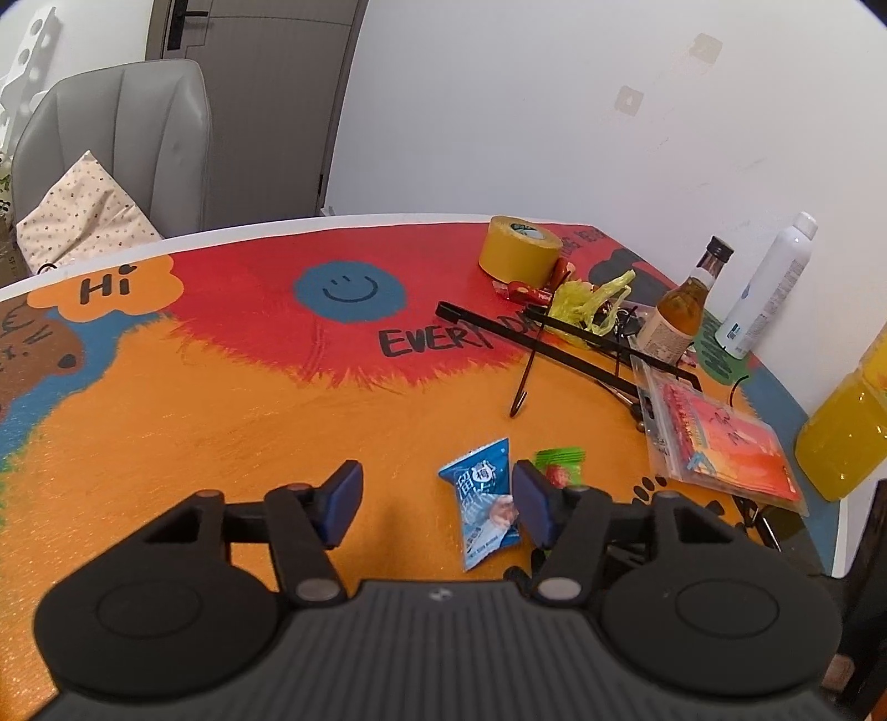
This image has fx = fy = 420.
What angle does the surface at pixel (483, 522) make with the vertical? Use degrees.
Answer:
46°
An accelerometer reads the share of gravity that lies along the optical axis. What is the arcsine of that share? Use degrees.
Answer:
40°
